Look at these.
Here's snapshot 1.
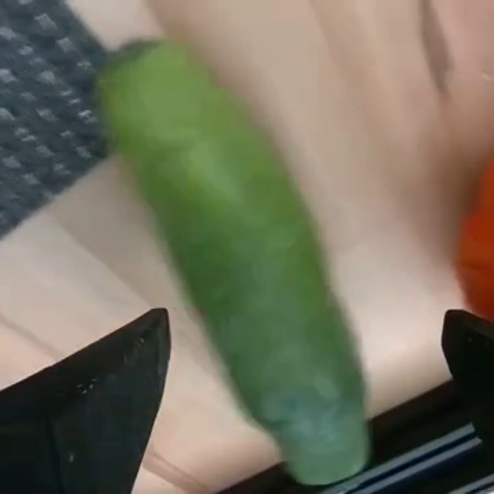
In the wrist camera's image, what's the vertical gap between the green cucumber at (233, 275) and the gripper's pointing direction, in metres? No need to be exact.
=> up by 0.02 m
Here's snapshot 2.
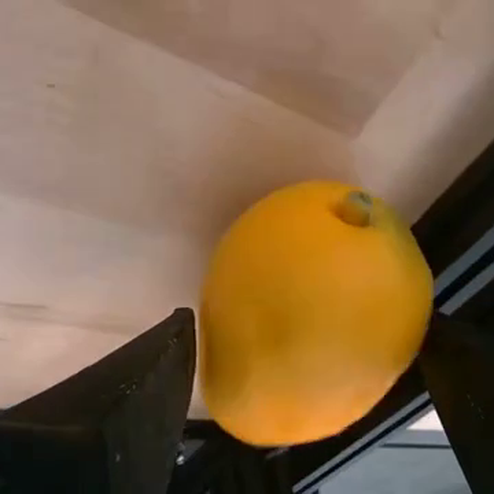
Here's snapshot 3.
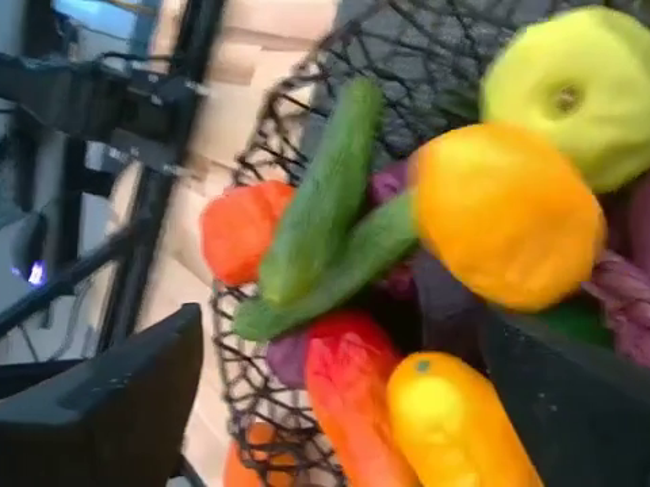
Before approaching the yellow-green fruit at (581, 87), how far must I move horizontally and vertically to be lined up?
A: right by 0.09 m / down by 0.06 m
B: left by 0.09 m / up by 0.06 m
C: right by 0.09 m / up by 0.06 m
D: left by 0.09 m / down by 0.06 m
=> C: right by 0.09 m / up by 0.06 m
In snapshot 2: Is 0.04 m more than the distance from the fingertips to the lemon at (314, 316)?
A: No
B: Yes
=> B: Yes
